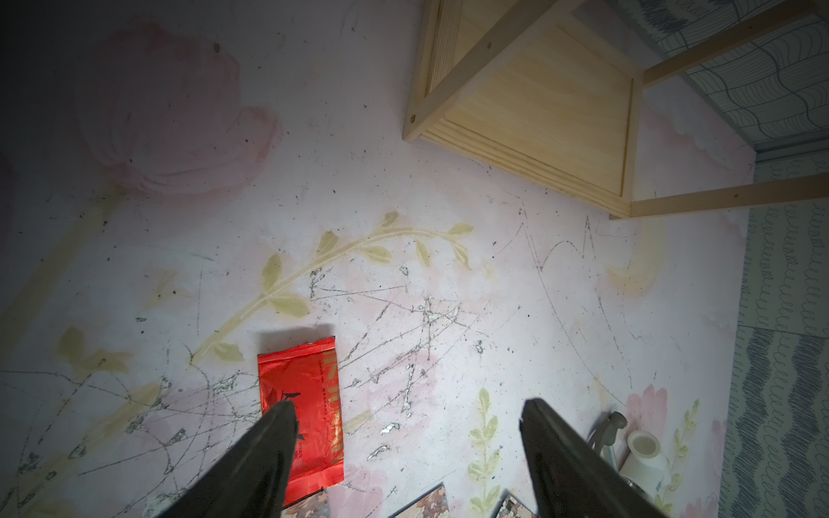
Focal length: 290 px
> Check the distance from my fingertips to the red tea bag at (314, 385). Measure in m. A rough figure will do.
0.14 m.
